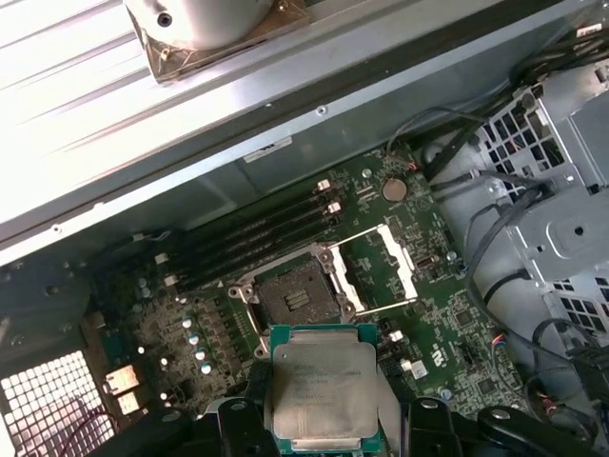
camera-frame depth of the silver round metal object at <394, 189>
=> 12.6 inches.
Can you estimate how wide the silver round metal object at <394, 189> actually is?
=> 0.8 inches.
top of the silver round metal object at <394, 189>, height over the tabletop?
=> 0.9 inches.
